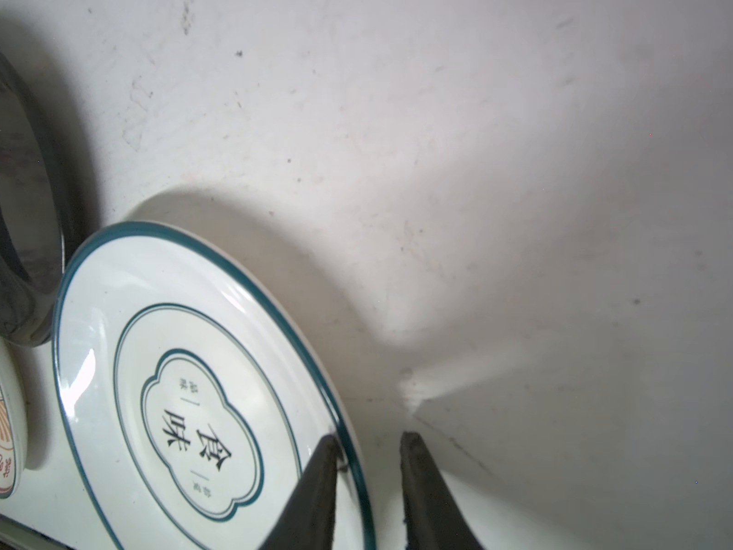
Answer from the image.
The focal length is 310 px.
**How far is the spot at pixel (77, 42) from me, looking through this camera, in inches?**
5.1 inches

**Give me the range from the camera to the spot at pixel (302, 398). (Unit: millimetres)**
101 millimetres

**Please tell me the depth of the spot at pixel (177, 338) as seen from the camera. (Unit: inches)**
5.0 inches

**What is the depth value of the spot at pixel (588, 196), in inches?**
2.7 inches

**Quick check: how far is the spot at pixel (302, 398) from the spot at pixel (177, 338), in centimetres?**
6.4 centimetres

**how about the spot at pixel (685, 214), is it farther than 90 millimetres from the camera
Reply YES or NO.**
NO

